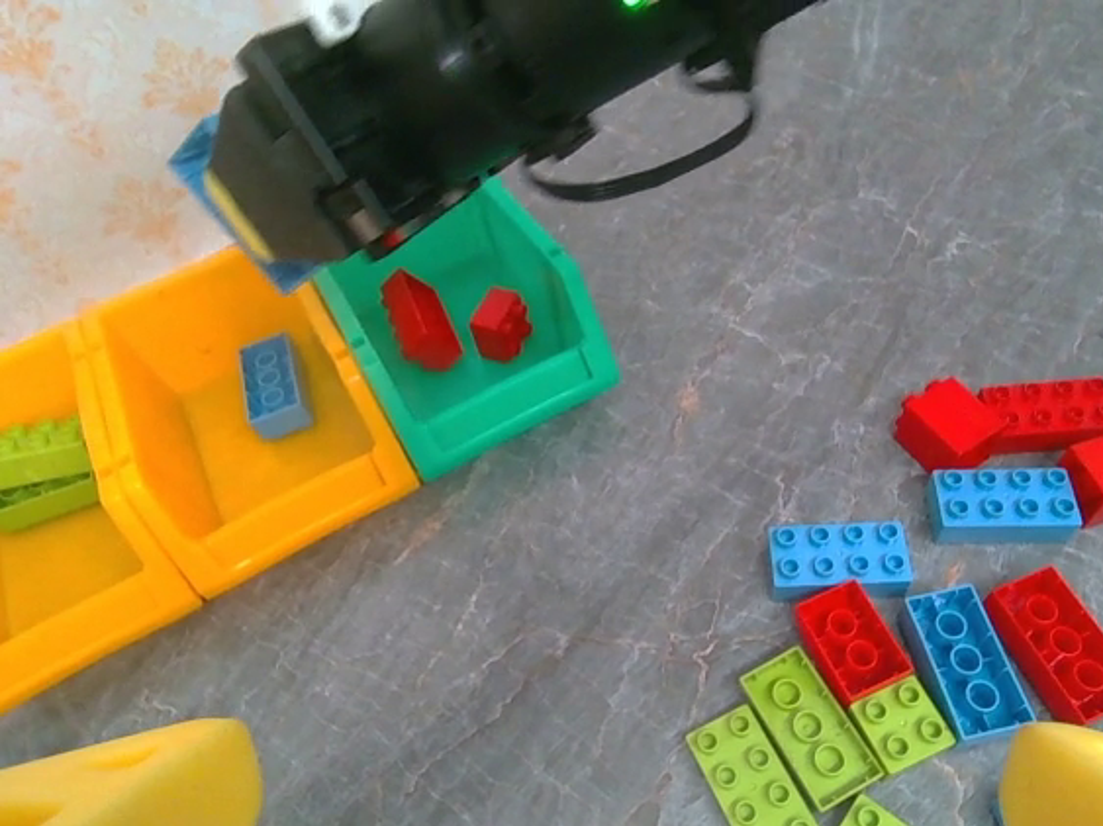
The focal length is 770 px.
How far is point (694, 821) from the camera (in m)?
0.33
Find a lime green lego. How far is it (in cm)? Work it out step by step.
Pixel: (765, 807)
Opposite edges: (722, 807), (786, 774)
Size in the image = √((786 − 722)² + (807 − 774)²) = 72 px
Real size ≈ 3.1 cm
Depth = focal length × real size / size in the image = 770 × 3.1 / 72 = 33.2 cm
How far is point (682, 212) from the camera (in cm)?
53.2
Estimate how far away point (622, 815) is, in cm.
33.2
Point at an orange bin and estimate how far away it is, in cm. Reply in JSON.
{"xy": [167, 429], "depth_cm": 43.1}
